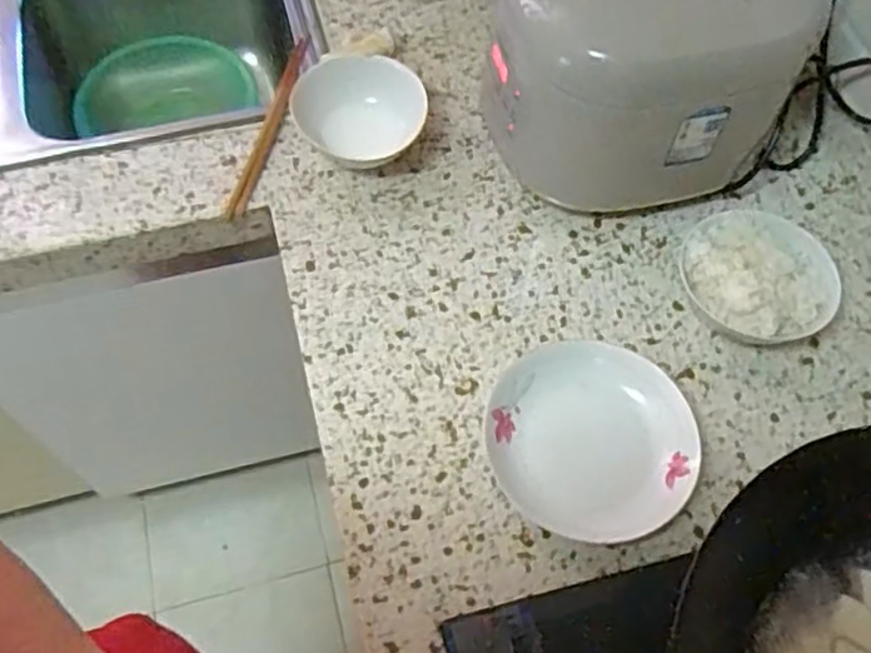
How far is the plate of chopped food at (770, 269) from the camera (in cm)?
69.3
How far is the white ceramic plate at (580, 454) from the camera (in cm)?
64.1
